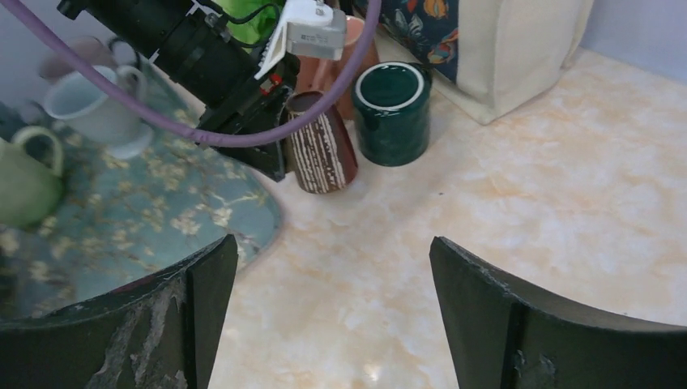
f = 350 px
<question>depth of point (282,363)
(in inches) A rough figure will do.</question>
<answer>13 inches</answer>
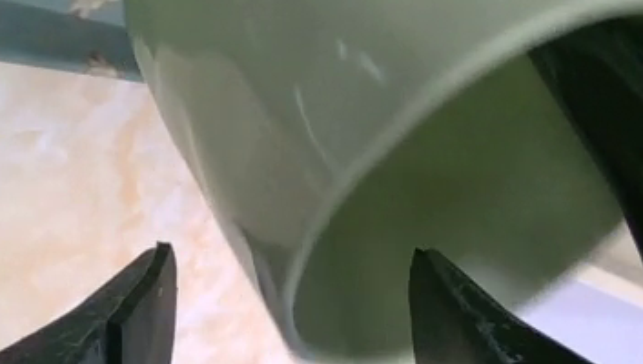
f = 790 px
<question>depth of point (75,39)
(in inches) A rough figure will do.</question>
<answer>9 inches</answer>
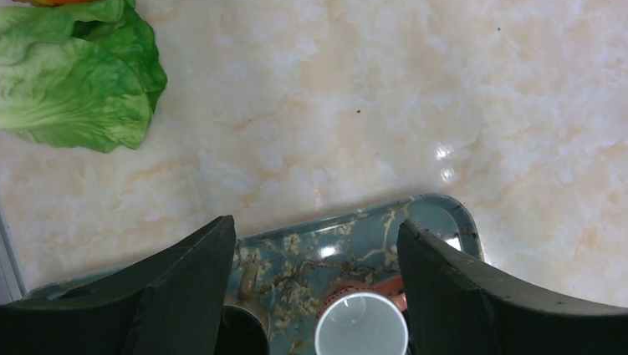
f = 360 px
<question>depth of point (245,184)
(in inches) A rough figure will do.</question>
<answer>14 inches</answer>
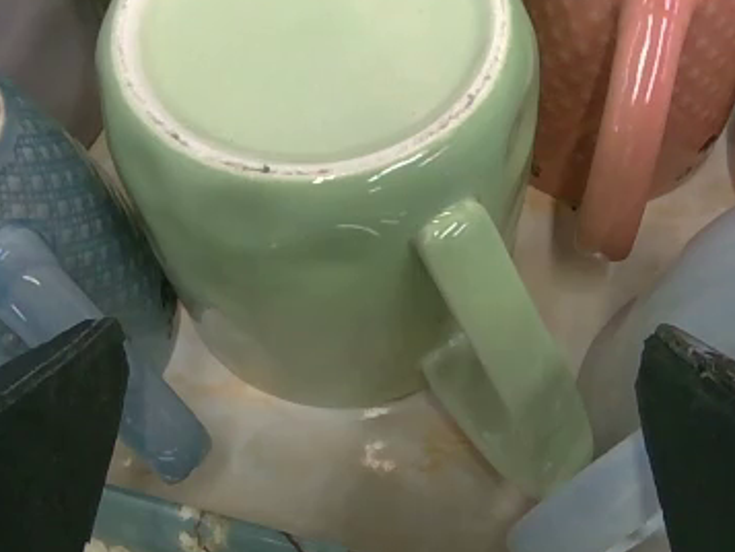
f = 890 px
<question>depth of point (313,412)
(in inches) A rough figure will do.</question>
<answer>8 inches</answer>
